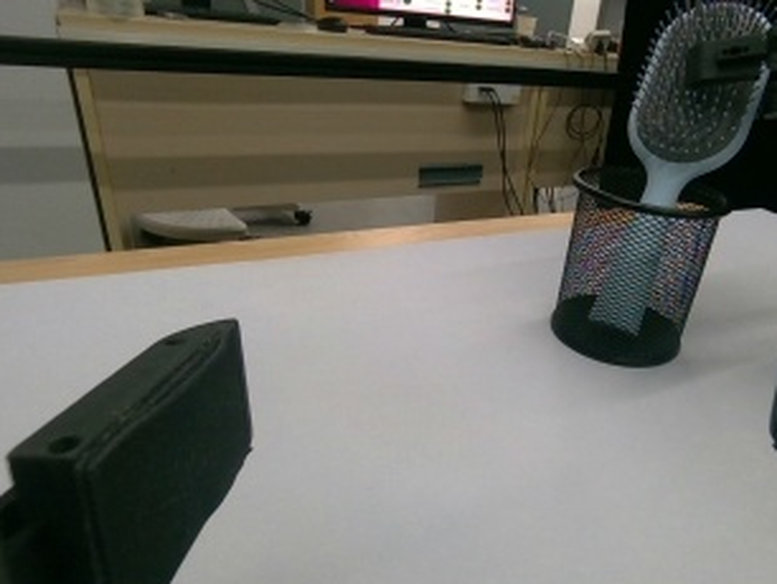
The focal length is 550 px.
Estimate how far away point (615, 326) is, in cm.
31.7
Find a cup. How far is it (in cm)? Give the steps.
Pixel: (641, 245)
Edges: (566, 251), (697, 284)
Size in pixels = sqrt((697 - 566)**2 + (284 - 251)**2) = 135 px
Physical size ~ 7.5 cm
Depth = focal length * physical size / size in pixels = 550 * 7.5 / 135 = 30.6 cm
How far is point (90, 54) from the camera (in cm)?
87.0
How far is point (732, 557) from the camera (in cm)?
20.8
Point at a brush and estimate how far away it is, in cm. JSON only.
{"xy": [689, 120], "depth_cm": 32.2}
